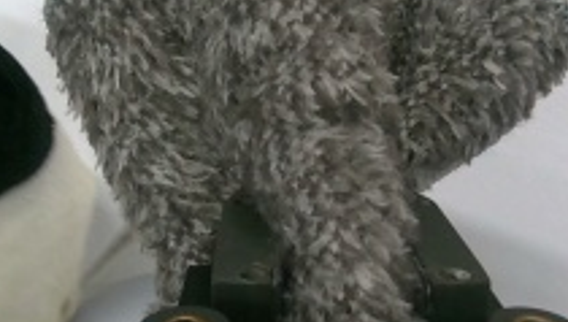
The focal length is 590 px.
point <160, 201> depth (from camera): 3.8 in
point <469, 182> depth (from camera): 7.5 in
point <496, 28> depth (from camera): 4.3 in
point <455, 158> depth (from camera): 4.2 in
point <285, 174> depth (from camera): 3.4 in
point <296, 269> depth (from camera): 3.2 in
